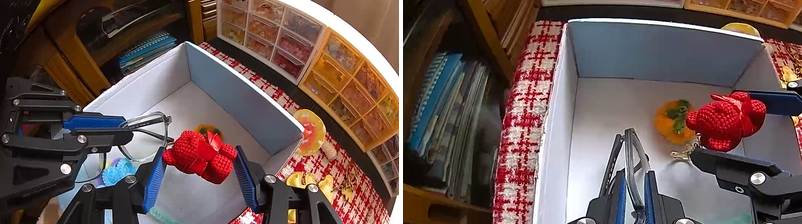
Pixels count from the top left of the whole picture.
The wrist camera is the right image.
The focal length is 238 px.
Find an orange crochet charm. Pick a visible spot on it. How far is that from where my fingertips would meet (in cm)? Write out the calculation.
Where the fingertips would meet: pixel (632, 182), depth: about 13.1 cm
Orange crochet charm: pixel (670, 120), depth: about 18.3 cm
Ahead = object depth - fingertip depth = 18.3 - 13.1 = 5.2 cm
Right of the fingertips: about 3.0 cm
Down from the fingertips: about -3.5 cm
Straight-line distance = sqrt(ahead^2 + right^2 + down^2) = sqrt(5.2^2 + 3.0^2 + (-3.5)^2) = 6.9 cm
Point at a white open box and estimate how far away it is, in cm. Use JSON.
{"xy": [665, 48], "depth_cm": 17.9}
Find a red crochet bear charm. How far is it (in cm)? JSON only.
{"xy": [727, 120], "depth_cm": 13.0}
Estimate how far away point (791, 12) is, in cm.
27.0
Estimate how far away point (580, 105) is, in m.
0.200
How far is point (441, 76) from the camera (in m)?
0.278
